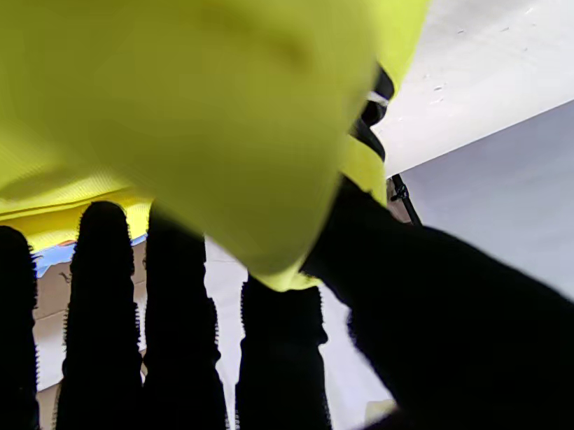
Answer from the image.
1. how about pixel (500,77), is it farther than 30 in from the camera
No.
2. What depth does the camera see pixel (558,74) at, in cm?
51.3
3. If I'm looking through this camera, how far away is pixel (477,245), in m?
1.041
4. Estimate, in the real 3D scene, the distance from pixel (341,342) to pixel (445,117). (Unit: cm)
48.7
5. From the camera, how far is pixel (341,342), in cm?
81.1
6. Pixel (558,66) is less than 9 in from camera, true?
No.
